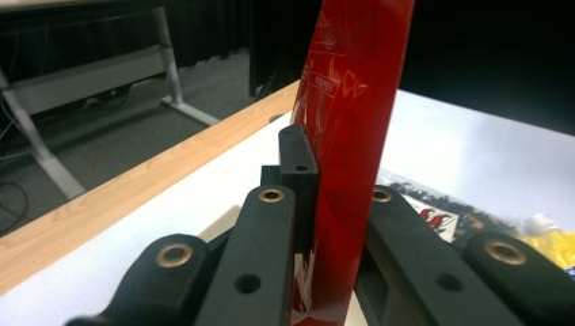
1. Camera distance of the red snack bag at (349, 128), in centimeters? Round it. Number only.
7
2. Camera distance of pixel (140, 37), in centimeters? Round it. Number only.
192
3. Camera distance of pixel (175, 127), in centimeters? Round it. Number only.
174
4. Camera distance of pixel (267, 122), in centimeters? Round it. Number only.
52
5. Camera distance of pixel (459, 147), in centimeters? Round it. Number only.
45
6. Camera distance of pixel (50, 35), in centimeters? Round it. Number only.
157
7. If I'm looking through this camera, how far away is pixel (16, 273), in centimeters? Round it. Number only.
28
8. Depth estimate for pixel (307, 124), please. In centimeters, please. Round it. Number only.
11
